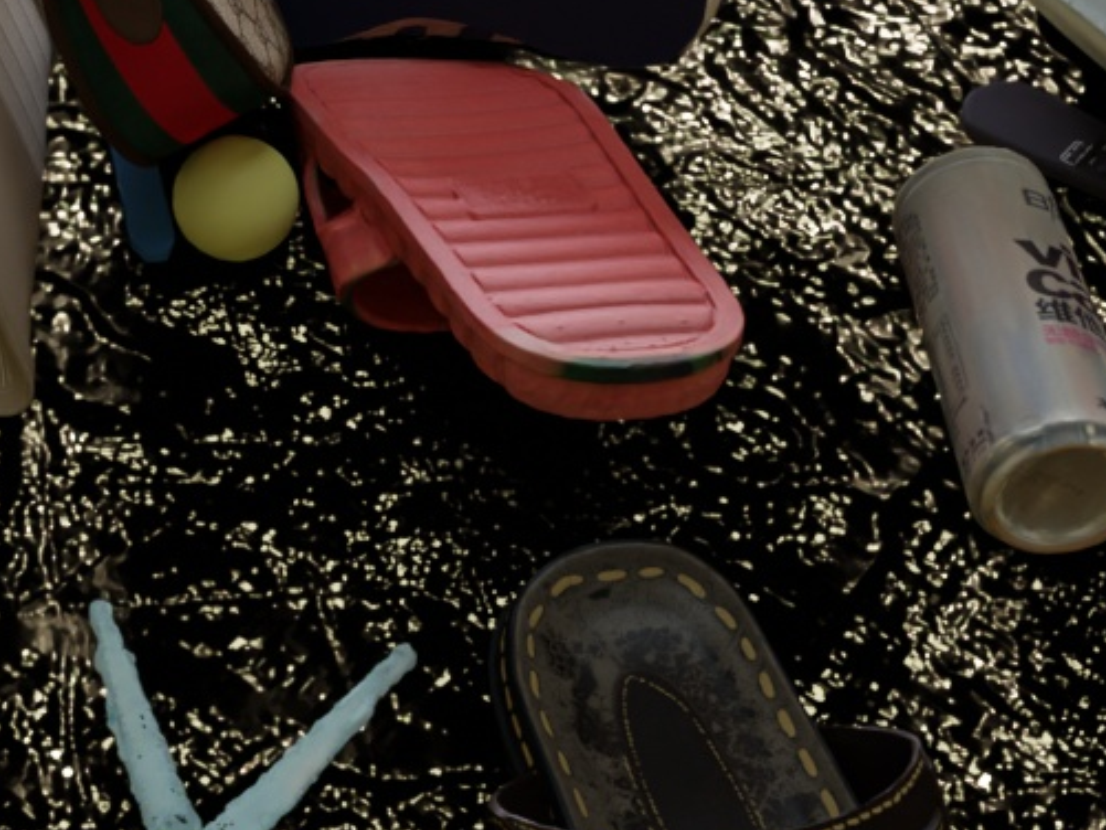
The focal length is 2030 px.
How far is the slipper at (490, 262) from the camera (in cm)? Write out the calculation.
Edges: (290, 100), (743, 334)
Actual size parallel to the image plane ≈ 15.9 cm
Apparent size = √((743 - 290)² + (334 - 100)²) = 510 px
Depth = focal length × actual size / apparent size = 2030 × 15.9 / 510 = 63.3 cm
